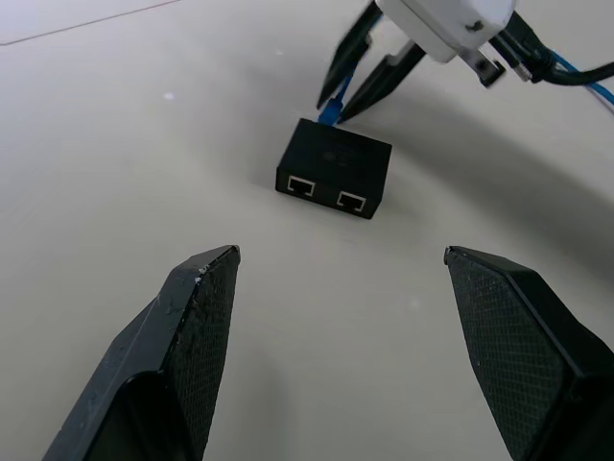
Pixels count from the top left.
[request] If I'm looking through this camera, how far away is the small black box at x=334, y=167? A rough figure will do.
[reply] ~20 cm
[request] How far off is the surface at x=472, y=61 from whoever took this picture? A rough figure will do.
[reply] ~17 cm
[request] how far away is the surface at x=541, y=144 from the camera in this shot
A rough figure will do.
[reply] ~26 cm
